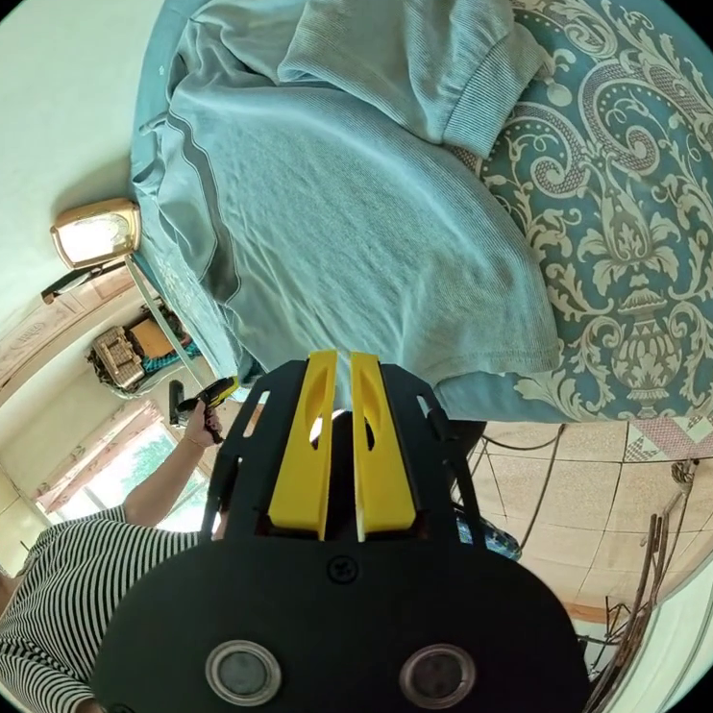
The real-world distance between the spot at pixel column 238, row 335 and the spot at pixel column 321, row 158 is approximately 52.4 centimetres.
The camera is separated from the spot at pixel column 238, row 335 by 68.3 centimetres.
The spot at pixel column 321, row 158 is at a depth of 27.7 centimetres.
The segment joining the spot at pixel column 155, row 331 and the spot at pixel column 524, row 380 has a length of 327.8 centimetres.
The spot at pixel column 155, row 331 sits 247.7 centimetres from the camera.
